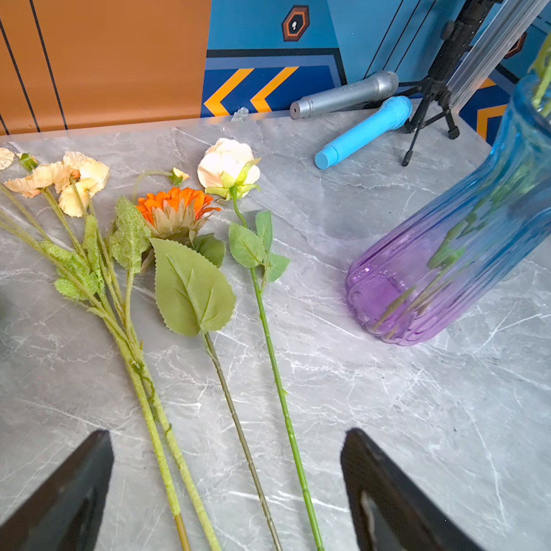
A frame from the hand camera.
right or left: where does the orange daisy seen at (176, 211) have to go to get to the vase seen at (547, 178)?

Right.

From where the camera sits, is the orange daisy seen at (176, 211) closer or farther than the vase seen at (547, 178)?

Farther.

